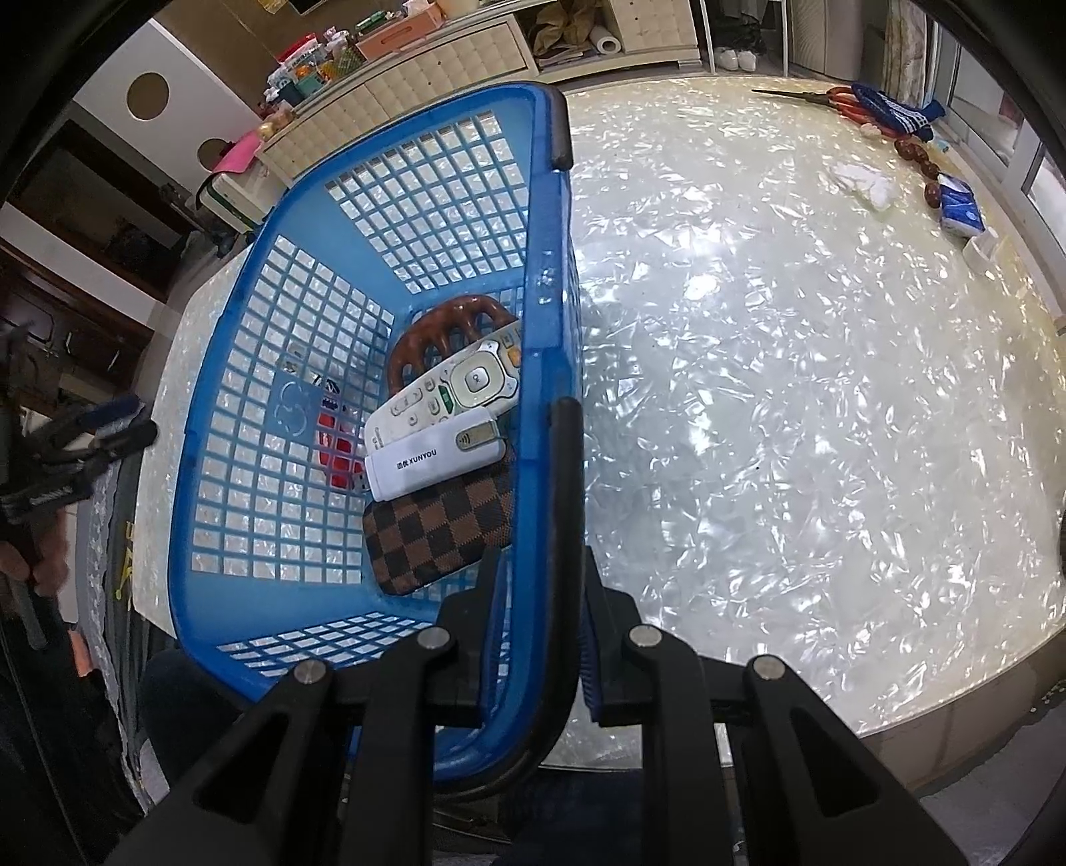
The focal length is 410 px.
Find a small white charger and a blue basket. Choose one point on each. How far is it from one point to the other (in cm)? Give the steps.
Small white charger: at (464, 443), depth ≈ 21.7 cm
Blue basket: at (453, 200), depth ≈ 22.2 cm
Gap across the image ≈ 15.9 cm
Depth gap = 22.2 − 21.7 = 0.5 cm
Total distance = √(gap across the image² + depth gap²) = √(15.9² + 0.5²) = 15.9 cm
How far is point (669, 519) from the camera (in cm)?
21.6
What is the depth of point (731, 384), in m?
0.222
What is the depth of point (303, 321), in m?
0.212
